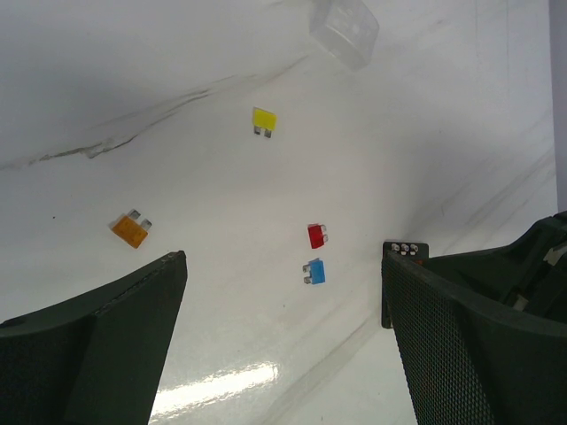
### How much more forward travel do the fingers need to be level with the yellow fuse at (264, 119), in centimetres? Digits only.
15.2

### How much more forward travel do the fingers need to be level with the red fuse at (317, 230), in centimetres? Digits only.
9.8

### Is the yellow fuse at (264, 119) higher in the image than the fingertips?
yes

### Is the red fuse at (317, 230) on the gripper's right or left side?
right

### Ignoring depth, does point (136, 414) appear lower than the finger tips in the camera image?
yes

